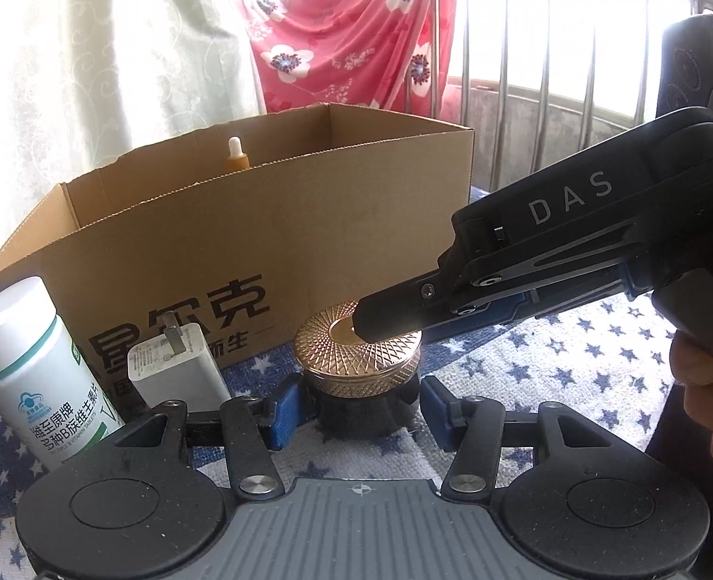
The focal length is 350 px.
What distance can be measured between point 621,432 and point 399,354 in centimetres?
13.6

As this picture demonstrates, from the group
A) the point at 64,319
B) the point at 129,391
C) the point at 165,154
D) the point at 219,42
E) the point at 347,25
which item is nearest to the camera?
the point at 64,319

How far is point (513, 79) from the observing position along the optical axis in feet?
2.831

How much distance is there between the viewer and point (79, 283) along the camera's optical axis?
0.410 feet

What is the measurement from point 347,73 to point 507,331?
4.235 ft

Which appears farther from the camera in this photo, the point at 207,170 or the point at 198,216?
the point at 207,170

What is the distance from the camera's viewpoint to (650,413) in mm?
145

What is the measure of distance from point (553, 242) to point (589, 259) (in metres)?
0.020

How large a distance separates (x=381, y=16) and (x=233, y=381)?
4.378ft

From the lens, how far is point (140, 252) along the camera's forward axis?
137 mm

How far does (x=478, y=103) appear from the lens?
3.360 ft

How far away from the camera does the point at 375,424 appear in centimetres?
15.3

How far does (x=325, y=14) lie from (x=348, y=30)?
0.733ft

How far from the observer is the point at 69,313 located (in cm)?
12.7

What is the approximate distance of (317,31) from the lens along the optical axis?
120.8 cm

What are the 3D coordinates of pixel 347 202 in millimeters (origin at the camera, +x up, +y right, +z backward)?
(46, -5, -182)

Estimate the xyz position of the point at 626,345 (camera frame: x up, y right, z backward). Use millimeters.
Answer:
(-38, 187, -191)

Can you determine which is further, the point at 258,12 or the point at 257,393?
the point at 258,12

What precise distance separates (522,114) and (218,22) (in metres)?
0.980

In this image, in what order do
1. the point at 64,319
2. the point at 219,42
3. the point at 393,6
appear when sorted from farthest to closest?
the point at 393,6, the point at 219,42, the point at 64,319

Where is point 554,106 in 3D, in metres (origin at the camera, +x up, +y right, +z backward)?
(0.533, 0.565, -0.800)

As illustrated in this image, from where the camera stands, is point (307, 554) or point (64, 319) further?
point (64, 319)

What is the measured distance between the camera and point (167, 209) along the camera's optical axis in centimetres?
13.5
